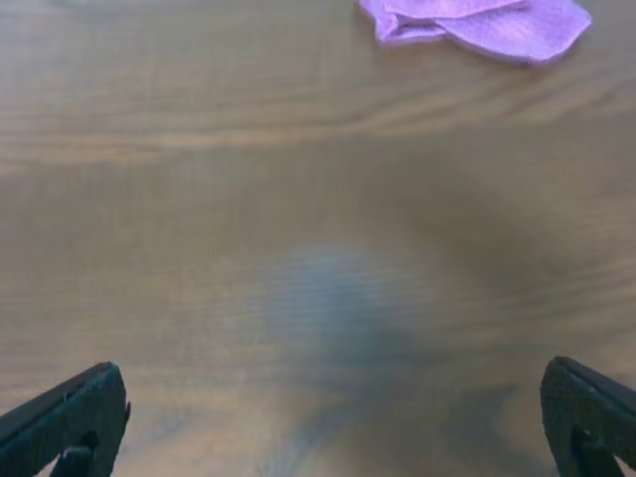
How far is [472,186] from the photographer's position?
27.7cm

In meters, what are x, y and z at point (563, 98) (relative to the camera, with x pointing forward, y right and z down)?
(0.315, 0.184, -0.105)

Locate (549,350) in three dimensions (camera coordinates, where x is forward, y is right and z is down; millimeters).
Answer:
(218, 119, 57)

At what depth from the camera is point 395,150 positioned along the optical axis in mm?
300

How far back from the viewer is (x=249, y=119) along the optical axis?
0.33 m

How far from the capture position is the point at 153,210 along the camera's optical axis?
28.6cm

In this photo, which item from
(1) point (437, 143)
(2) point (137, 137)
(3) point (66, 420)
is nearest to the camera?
(3) point (66, 420)

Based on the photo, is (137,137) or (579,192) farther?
(137,137)

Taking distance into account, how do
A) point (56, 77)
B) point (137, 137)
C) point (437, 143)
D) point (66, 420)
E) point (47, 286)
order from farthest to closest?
1. point (56, 77)
2. point (137, 137)
3. point (437, 143)
4. point (47, 286)
5. point (66, 420)

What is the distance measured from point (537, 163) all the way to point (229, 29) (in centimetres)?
29.1

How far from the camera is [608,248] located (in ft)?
0.81

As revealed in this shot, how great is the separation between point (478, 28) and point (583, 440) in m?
0.36

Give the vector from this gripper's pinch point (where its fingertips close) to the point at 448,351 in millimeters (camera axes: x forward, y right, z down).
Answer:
(126, 66, 24)

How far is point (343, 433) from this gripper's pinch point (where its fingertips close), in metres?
0.12

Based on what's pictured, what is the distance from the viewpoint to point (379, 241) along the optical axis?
260 millimetres

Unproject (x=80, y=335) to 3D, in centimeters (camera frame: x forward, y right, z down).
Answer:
(24.1, -13.3, 5.4)

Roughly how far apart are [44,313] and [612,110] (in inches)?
15.77

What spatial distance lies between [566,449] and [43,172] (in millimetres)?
348

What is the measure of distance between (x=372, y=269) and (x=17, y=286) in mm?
215

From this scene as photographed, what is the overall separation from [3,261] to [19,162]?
88 millimetres

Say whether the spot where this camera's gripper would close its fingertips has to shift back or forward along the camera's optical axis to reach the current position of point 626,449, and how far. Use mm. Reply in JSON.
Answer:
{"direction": "back", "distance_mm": 26}

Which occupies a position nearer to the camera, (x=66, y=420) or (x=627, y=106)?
(x=66, y=420)

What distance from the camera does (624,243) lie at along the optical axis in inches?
9.73

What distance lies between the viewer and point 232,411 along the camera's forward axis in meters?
0.21

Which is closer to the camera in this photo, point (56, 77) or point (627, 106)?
point (627, 106)

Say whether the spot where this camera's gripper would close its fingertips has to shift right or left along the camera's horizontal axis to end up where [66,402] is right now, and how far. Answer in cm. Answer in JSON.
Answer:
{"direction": "left", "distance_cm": 4.6}

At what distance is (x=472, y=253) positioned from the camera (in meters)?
0.25
